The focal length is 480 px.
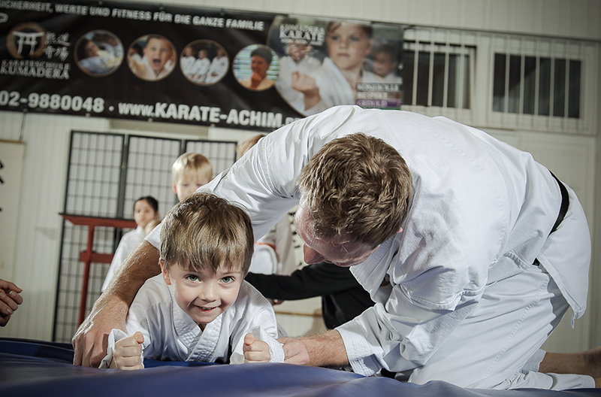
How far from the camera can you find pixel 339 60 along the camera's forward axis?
13.0 ft

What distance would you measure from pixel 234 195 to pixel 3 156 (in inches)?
139

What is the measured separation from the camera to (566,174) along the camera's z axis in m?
4.18

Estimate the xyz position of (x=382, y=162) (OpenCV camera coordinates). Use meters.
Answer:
(0.16, -0.07, 0.92)

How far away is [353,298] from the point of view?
2021mm

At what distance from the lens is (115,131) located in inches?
155

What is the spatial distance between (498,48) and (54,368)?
172 inches

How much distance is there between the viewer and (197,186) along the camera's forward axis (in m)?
2.66

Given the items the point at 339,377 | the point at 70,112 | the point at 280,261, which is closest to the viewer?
the point at 339,377

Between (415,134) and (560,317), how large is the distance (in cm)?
80

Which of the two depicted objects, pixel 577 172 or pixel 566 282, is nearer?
pixel 566 282

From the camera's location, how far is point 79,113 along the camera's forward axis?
12.7ft

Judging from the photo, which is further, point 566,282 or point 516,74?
point 516,74

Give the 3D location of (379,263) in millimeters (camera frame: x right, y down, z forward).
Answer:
(197, 163, 1193)

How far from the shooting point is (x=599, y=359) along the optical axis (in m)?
1.65

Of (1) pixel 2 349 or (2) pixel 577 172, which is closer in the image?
(1) pixel 2 349

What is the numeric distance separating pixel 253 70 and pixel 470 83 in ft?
6.28

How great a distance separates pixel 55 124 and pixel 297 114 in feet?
6.57

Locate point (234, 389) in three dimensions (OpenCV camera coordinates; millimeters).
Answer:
(-107, 313, 778)

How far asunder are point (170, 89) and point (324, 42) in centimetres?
134

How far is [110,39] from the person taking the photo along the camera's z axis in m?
3.91

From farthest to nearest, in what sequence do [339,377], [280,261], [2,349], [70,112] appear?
[70,112] → [280,261] → [2,349] → [339,377]

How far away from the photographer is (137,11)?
3928mm
